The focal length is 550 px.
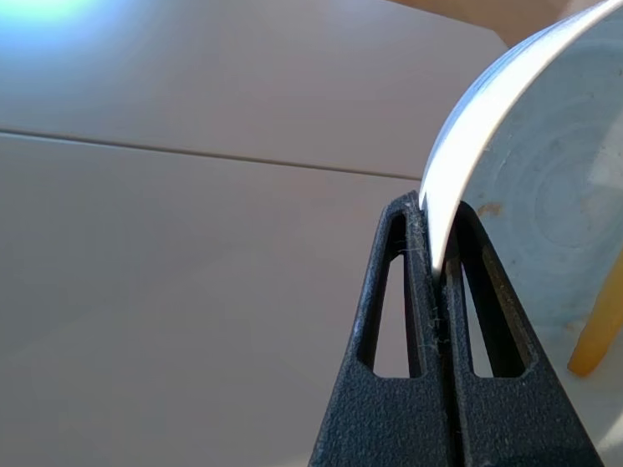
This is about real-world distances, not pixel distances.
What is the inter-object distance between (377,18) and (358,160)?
258 mm

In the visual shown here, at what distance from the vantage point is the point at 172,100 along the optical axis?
15.63 inches

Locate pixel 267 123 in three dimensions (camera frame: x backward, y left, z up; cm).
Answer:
(-41.6, 3.2, 8.2)

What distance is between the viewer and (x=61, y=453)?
9.11 inches

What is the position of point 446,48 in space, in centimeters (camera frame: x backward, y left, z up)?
(-61.3, -15.5, 21.3)

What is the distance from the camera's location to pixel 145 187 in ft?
1.10

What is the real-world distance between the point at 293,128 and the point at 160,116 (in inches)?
3.76

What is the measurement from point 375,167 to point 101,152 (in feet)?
0.64

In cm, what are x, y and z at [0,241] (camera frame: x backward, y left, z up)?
(-28.7, 15.1, -0.4)

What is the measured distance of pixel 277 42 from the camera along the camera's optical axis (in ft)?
1.63

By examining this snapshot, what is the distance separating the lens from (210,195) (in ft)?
1.14

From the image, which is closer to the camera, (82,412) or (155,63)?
(82,412)

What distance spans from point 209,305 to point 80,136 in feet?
0.45

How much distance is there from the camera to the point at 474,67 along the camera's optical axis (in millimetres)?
613

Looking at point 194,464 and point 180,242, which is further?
point 180,242

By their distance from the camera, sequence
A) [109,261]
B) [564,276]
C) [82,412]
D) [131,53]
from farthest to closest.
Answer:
[131,53] > [109,261] > [82,412] > [564,276]

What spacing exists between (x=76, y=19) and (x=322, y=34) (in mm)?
216

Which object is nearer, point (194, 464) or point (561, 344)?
point (561, 344)

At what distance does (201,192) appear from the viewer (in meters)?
0.35

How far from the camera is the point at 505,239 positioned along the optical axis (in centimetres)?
16.5

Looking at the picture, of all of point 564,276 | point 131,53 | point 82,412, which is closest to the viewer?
point 564,276

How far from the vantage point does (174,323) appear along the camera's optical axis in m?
0.28

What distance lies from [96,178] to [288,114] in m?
0.16
